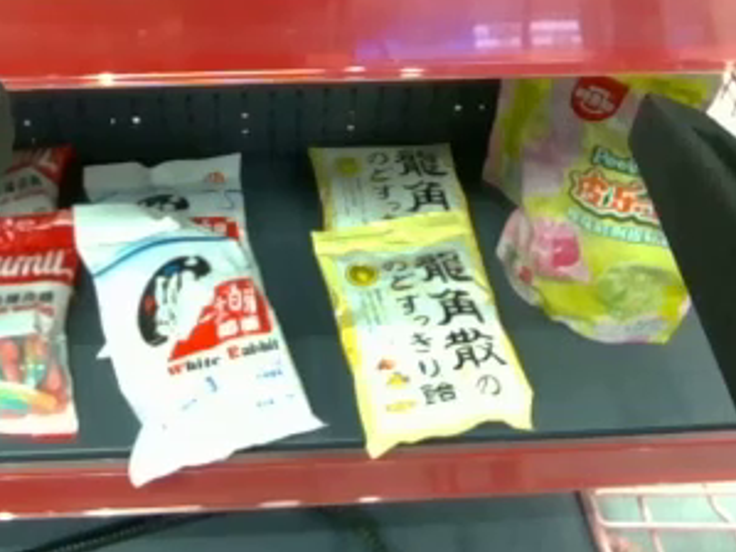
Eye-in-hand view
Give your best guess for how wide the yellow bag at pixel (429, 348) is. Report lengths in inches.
4.7

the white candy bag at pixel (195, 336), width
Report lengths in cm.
11.8

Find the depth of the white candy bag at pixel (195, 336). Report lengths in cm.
57.5

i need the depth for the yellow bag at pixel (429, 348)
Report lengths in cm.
59.7

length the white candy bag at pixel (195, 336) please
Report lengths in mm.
184

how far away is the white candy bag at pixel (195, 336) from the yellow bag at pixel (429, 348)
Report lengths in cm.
17.2

